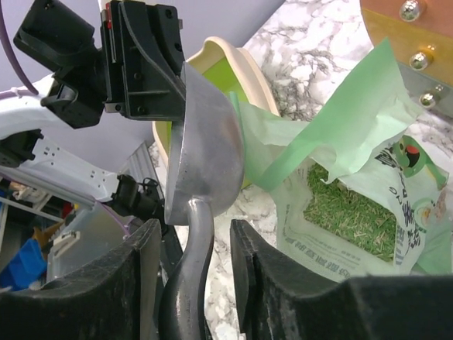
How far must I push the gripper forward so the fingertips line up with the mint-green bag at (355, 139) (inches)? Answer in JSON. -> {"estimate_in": 4.8}
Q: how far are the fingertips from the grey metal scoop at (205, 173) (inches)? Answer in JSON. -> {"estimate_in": 1.1}
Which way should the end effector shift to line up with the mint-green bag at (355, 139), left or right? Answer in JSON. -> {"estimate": "right"}
